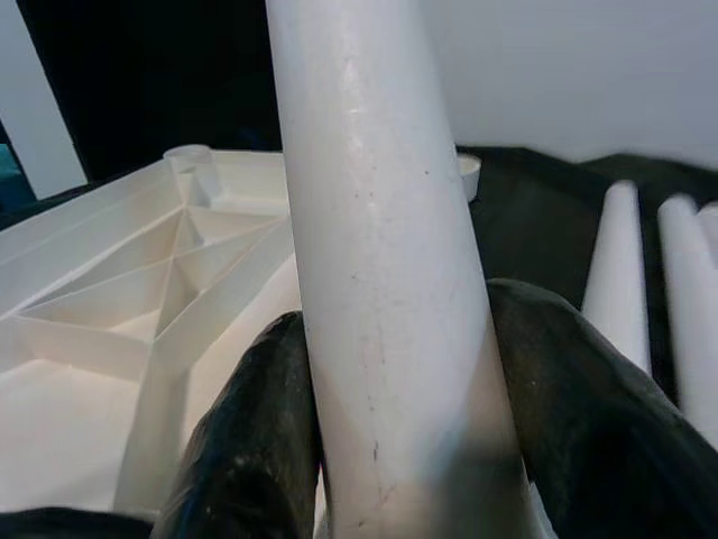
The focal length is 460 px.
The distance from the camera to pixel <333, 303> comes out to 8 cm.
Relative to the camera, pixel <38, 348> sits at a depth of 22 cm.
From the viewpoint of this photo, pixel <399, 523> is 7 cm away.
Pixel <337, 307> lies at roughly 8 cm from the camera.
The camera sees pixel <507, 308> at a depth of 8 cm.
From the lens, pixel <320, 25> is about 9 cm away.
The z-distance from the camera to pixel <433, 94> is 9 cm.
